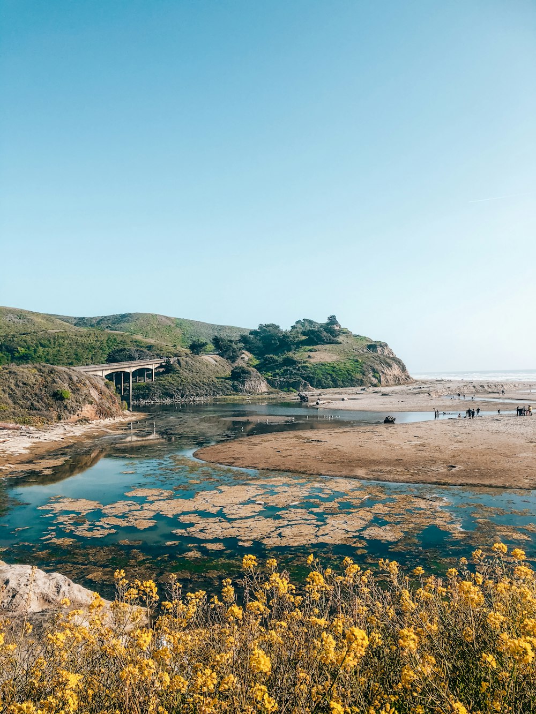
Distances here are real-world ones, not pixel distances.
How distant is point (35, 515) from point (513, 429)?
42984 millimetres

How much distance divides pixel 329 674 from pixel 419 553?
1133cm

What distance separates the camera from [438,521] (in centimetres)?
1842

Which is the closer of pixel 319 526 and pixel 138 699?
pixel 138 699

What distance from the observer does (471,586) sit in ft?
20.0

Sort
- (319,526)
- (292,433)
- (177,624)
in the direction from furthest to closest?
1. (292,433)
2. (319,526)
3. (177,624)

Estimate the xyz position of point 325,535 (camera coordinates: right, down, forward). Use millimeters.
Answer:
(2396, 7514, 17047)

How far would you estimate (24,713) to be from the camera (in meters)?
4.16

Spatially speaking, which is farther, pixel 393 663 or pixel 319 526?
pixel 319 526

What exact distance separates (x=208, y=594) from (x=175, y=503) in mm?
10264

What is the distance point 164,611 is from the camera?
35.0ft

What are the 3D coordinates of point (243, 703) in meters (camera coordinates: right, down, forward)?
(-0.27, 3.85, 4.50)

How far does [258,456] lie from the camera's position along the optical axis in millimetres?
34500

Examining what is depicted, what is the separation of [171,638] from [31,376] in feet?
194

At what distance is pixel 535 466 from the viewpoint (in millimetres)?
26859

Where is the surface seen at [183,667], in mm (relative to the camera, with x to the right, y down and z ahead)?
(-1280, 4712, 6156)

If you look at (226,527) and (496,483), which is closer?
(226,527)

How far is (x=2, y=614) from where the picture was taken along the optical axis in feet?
31.7

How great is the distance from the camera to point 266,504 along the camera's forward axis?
21.6m

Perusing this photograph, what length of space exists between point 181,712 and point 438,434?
133 feet

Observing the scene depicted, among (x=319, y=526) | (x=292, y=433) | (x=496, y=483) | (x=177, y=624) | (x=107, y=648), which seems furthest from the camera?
(x=292, y=433)

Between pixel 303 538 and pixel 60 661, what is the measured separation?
12.2 metres

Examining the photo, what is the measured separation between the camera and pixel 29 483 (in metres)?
26.6
